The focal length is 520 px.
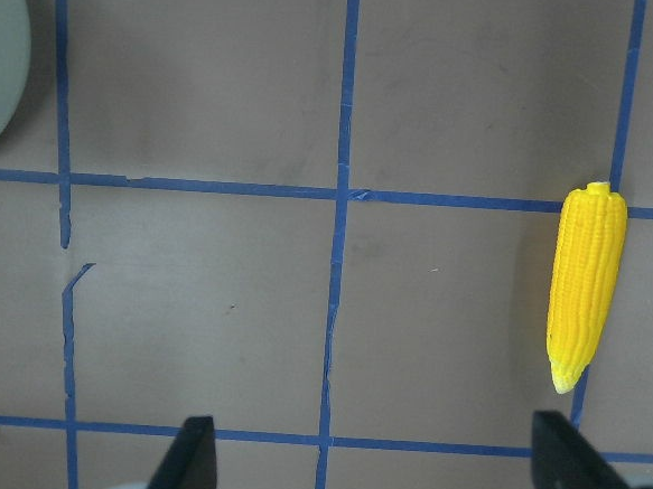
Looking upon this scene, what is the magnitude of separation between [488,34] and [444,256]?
7.55 inches

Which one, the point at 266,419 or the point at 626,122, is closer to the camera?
the point at 626,122

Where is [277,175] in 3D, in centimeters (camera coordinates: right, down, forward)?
(-4.3, -6.1, 45.4)

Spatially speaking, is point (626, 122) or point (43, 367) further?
point (43, 367)

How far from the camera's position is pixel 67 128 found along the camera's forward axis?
0.447 meters

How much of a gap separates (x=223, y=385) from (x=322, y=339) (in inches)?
4.10

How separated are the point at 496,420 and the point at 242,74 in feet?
1.293

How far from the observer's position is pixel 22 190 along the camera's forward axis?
0.459 meters

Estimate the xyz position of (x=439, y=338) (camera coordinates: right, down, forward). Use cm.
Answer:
(10.5, 8.7, 48.2)

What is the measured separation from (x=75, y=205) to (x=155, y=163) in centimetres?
8.2

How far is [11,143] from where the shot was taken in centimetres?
45.1

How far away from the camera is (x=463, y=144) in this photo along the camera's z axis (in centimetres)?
44.6

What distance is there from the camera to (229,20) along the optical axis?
42.8cm

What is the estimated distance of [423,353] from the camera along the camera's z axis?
0.485 m

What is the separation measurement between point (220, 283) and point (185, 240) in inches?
1.97

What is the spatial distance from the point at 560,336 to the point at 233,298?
0.288 meters

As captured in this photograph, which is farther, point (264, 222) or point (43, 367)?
point (43, 367)

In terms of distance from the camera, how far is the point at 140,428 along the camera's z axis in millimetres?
503

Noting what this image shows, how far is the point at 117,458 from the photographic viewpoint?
51.1cm

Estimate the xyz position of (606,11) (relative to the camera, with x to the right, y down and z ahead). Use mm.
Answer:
(230, -192, 422)

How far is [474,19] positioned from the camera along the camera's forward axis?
425 millimetres
